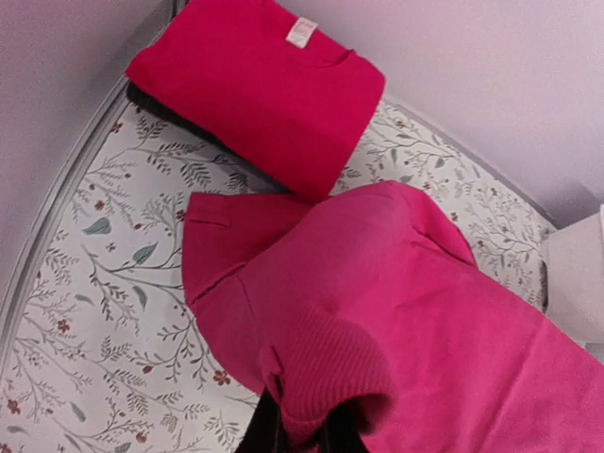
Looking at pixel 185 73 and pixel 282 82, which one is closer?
pixel 185 73

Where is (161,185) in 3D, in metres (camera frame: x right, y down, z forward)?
(-0.155, -0.042, 0.340)

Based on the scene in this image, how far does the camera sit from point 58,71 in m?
0.239

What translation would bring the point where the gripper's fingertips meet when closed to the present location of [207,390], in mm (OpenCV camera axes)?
(-97, 125, 205)

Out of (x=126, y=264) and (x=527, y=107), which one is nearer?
(x=126, y=264)

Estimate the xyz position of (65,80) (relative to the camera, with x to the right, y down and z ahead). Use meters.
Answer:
(-0.253, -0.153, 0.261)

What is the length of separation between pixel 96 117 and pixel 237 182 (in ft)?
0.694

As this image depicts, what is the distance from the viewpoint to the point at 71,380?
25.0cm

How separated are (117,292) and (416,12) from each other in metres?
0.502

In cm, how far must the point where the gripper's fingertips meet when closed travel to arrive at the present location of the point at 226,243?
24.0

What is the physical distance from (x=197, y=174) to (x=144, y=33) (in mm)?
256

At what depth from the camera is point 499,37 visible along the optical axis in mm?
333

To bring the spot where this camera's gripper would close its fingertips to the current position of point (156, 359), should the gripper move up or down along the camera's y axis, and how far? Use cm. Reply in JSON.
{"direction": "down", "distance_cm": 9.0}

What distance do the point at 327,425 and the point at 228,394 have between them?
0.946ft

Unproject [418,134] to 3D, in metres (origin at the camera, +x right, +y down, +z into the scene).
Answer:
(0.200, -0.147, 0.502)

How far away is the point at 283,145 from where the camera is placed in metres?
0.331

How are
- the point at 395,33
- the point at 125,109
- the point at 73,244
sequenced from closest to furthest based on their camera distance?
the point at 73,244 < the point at 125,109 < the point at 395,33

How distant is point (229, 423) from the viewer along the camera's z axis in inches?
11.63

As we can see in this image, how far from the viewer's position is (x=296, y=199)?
35.6 centimetres

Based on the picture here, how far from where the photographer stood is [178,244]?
0.331m

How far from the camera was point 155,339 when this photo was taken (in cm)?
29.6

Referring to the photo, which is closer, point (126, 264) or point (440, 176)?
point (126, 264)

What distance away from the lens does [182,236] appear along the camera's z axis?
0.335 metres

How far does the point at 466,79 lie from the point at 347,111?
22.9 centimetres

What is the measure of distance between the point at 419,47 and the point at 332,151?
233 mm

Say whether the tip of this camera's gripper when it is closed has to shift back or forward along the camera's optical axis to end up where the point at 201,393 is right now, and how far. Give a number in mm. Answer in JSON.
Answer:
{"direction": "forward", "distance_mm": 202}

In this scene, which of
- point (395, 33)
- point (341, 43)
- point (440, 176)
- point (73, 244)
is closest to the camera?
point (73, 244)
